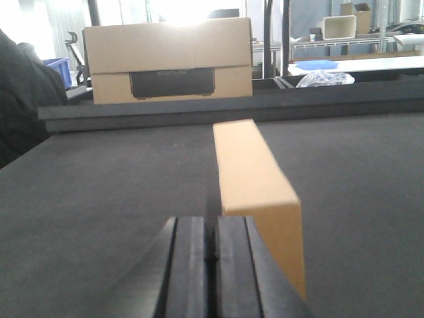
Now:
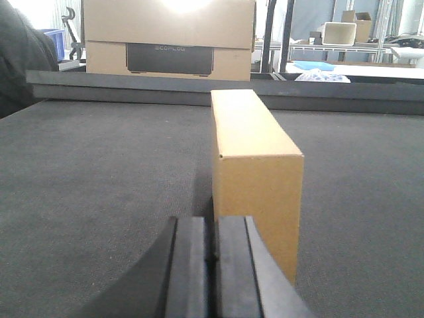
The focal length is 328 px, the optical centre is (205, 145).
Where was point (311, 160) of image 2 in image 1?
[319, 173]
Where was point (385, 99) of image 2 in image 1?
[388, 99]
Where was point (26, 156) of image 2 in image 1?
[46, 196]
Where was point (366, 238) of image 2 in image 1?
[376, 253]
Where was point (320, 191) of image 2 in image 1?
[329, 207]
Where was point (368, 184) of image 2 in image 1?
[376, 194]
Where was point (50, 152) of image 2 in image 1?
[68, 190]
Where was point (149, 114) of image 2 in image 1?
[158, 139]
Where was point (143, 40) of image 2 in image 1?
[145, 67]
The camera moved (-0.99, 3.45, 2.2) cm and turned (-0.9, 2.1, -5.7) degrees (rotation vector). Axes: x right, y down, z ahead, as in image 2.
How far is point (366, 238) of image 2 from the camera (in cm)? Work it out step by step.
Same point in image 1: (376, 253)
Lens distortion: small
With the camera's turn undone = (376, 253) rotated by (0.9, -2.1, 5.7) degrees = (349, 261)
Shift in y = 261 - 238 = 23 px
Pixels from centre = 261 - 145 = 116 px
Depth = (focal length * move down - pixels from centre * move ahead) / shift = (328 * 3.45 - 116 * 2.2) / 23 = (1131.6 - 255.2) / 23 = 876.4 / 23 = 38.1 cm
